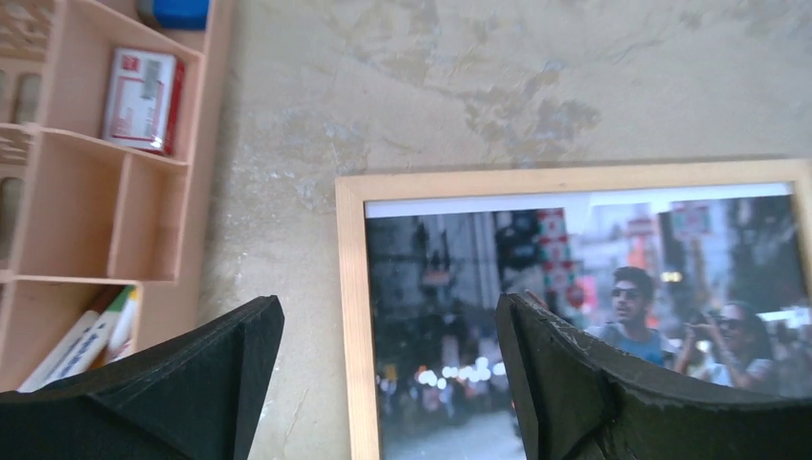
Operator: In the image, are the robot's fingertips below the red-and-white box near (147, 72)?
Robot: yes
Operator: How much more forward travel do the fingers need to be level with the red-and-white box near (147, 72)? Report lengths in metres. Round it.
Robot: 0.19 metres
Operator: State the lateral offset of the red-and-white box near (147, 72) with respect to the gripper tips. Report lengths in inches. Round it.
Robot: left 7 inches
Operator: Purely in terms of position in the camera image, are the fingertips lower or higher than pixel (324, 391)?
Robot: higher
